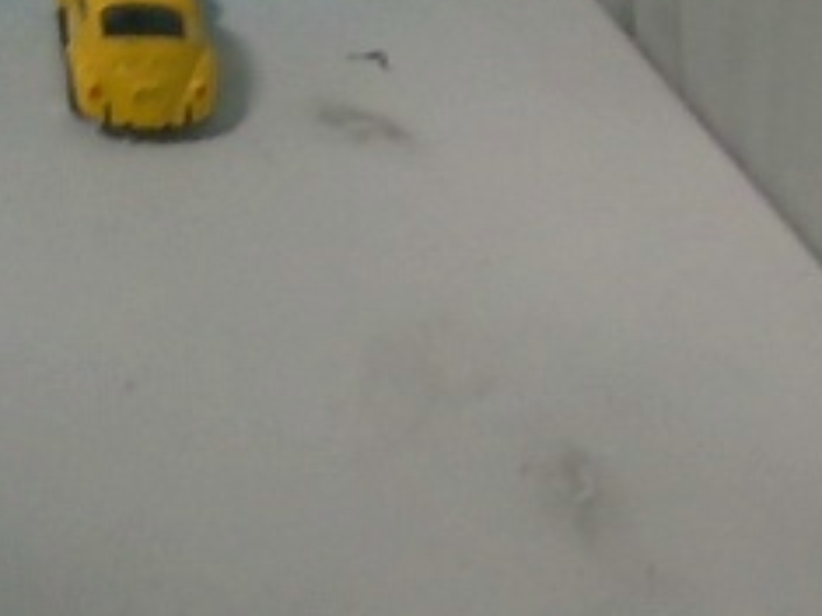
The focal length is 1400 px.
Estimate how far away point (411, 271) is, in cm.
44.3
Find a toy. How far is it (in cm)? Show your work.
Location: (127, 8)
Edge pixels: (62, 38), (205, 24)
Size in the image = sqrt((205 - 62)^2 + (38 - 24)^2) = 144 px
True size ≈ 4.6 cm
Distance from the camera = focal length * true size / size in the image = 1400 * 4.6 / 144 = 44.7 cm
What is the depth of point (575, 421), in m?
0.40
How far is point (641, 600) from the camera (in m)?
0.35
